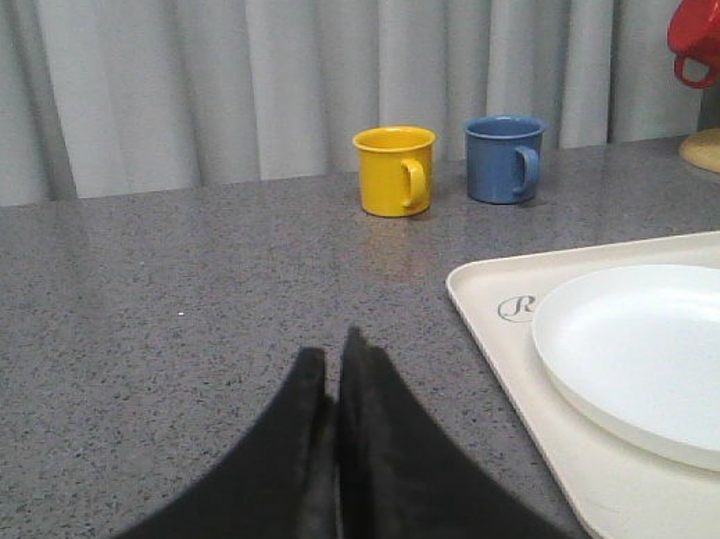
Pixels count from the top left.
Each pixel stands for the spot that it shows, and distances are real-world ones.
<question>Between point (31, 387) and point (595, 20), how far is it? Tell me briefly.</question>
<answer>I'd say 64.5 centimetres.</answer>
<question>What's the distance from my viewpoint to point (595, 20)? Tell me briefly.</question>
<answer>It's 72.8 centimetres away.</answer>
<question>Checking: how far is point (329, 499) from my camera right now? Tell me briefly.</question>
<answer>Close to 8.2 centimetres.</answer>
